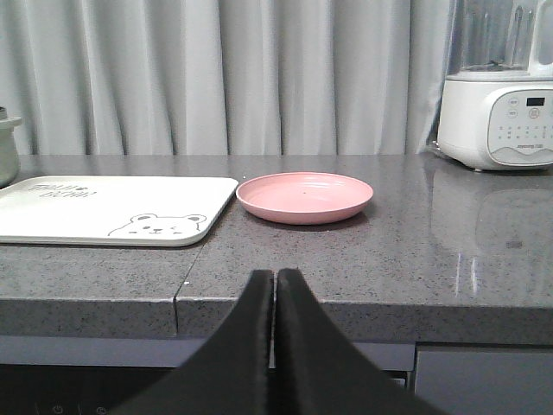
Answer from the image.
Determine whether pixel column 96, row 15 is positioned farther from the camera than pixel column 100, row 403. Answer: Yes
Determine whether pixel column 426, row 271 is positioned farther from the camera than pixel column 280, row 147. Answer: No
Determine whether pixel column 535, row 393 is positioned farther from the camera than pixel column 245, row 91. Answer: No
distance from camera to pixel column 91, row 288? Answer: About 421 mm
